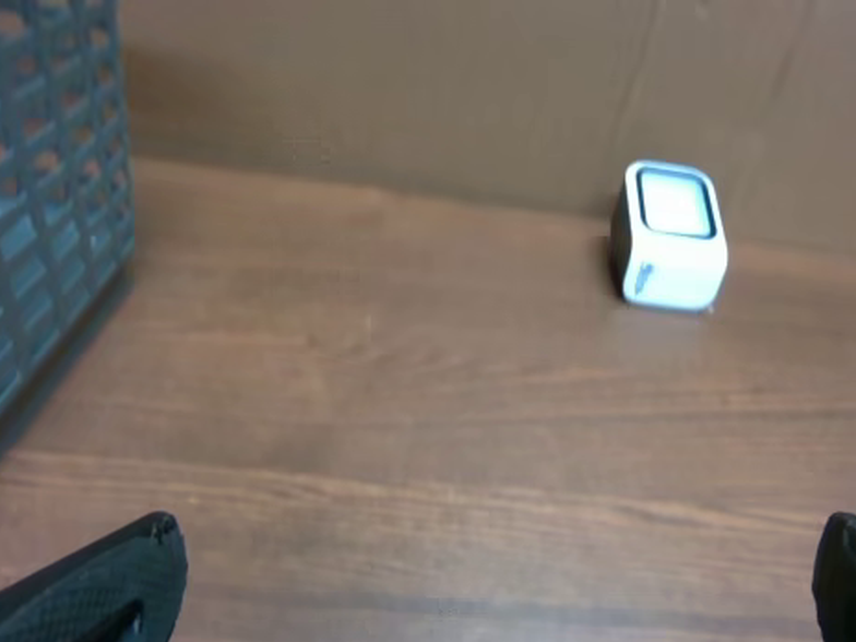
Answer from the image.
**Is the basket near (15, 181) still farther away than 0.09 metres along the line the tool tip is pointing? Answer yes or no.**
Yes

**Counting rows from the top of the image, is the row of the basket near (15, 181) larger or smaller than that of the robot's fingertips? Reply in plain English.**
The row number is smaller for the basket near (15, 181).

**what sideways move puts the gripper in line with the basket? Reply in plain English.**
Something like 0.232 metres left.

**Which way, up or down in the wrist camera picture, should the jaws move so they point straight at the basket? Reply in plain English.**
I'd say up.

